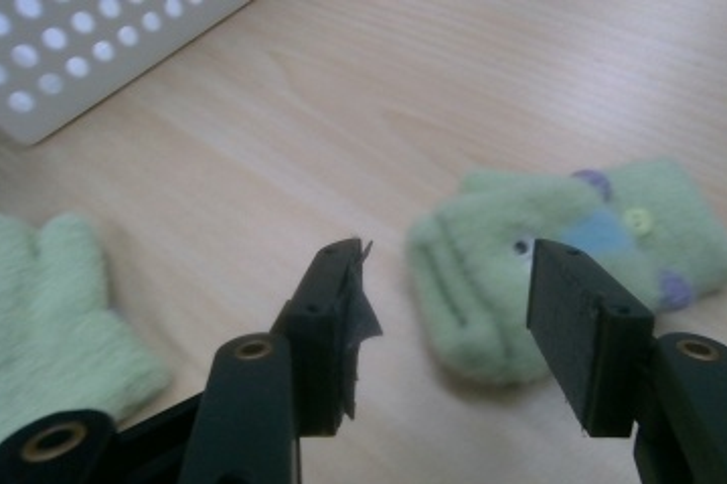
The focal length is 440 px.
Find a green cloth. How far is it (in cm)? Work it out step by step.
Pixel: (628, 213)
Edge pixels: (422, 317), (694, 183)
Apparent size = sqrt((694 - 422)^2 + (317 - 183)^2) = 303 px
Real size: about 11.6 cm
Depth = focal length * real size / apparent size = 440 * 11.6 / 303 = 16.8 cm
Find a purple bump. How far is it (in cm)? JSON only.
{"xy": [590, 177], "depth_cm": 16.6}
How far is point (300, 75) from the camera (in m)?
0.240
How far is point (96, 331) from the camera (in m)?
0.151
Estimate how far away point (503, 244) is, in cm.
15.0
